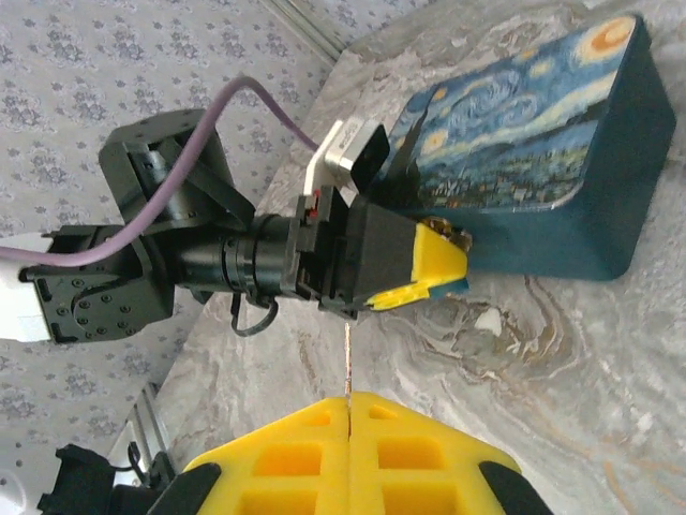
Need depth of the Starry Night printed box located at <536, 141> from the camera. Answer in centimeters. 22.3 centimeters
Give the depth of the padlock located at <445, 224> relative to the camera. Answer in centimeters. 25.7 centimeters
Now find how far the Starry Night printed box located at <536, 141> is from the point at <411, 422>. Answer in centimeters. 19.5 centimeters
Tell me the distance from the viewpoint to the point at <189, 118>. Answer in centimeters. 25.2 centimeters
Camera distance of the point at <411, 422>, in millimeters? 77 millimeters
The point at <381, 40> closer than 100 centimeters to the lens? Yes
